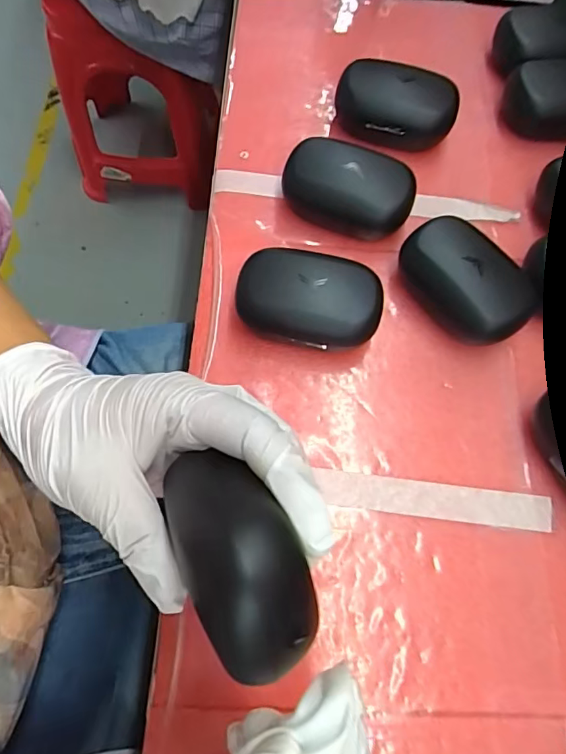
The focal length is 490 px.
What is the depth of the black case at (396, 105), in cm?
35.5
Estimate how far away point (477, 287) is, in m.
0.284
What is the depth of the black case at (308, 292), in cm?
29.6
